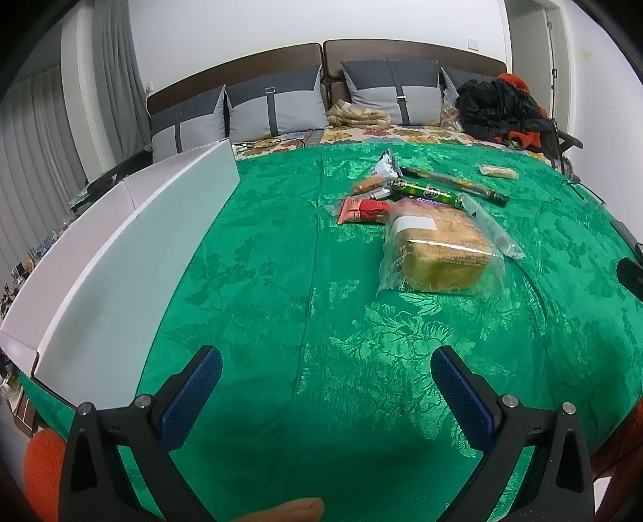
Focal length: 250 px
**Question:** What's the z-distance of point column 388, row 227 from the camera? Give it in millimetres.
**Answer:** 217 mm

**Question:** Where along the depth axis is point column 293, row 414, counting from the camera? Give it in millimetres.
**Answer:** 143 mm

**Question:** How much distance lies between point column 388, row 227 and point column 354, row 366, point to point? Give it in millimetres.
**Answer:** 125 mm

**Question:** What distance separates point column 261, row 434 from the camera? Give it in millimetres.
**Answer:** 133 mm

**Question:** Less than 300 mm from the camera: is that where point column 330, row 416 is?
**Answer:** yes

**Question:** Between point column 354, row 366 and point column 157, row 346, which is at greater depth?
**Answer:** point column 157, row 346

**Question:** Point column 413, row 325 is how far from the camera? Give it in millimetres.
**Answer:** 183 mm

